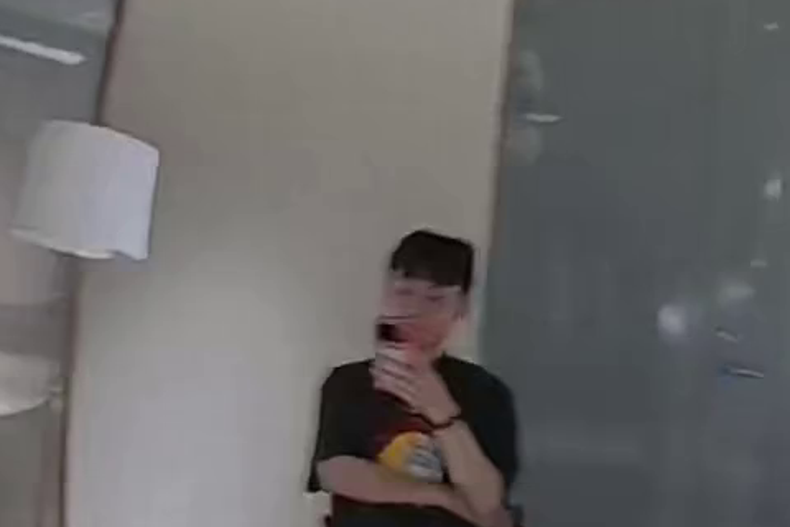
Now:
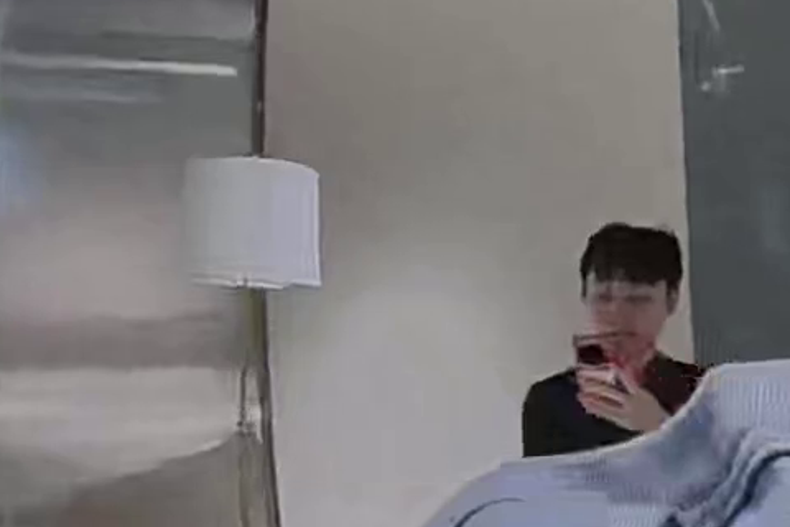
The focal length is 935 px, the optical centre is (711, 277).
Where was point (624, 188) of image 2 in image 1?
[434, 206]
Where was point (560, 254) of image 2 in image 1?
[368, 253]
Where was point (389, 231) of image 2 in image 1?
[208, 223]
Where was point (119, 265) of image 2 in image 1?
out of view
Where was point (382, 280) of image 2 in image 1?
[196, 269]
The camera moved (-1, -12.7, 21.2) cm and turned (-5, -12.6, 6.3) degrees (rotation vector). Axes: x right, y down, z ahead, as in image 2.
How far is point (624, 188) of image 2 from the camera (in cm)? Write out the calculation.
Match in image 1: (434, 206)
Lens distortion: too large to triangulate
Estimated depth ≈ 276.6 cm
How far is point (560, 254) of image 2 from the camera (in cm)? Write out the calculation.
Match in image 1: (368, 253)
Lens distortion: too large to triangulate
Estimated depth ≈ 276.2 cm
